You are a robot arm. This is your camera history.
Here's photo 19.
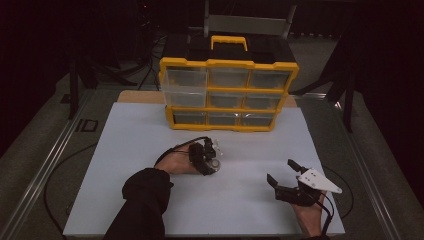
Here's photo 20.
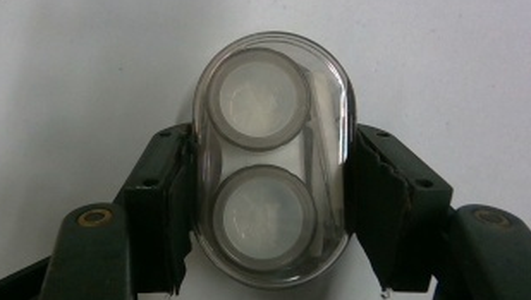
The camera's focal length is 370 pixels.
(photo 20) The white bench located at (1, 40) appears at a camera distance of 11.1 centimetres.
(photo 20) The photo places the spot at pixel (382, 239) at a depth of 7.8 centimetres.
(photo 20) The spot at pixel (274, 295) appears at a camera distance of 11.0 centimetres.
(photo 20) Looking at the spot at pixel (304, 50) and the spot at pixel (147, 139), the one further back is the spot at pixel (147, 139).
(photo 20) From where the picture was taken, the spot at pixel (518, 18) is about 12.0 centimetres away.
